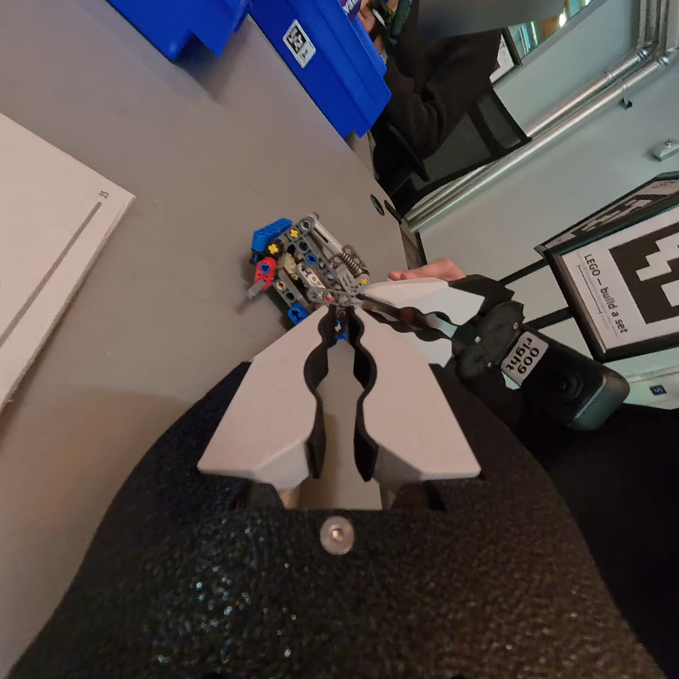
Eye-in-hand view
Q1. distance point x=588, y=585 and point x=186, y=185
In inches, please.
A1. roughly 8.3 inches

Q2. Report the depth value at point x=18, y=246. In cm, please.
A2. Roughly 8.9 centimetres.

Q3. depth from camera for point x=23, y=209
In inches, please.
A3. About 3.7 inches.

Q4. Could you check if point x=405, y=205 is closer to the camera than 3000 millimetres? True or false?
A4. true

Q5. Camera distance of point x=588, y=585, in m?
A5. Its depth is about 0.047 metres.

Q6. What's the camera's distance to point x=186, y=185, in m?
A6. 0.158 metres from the camera.

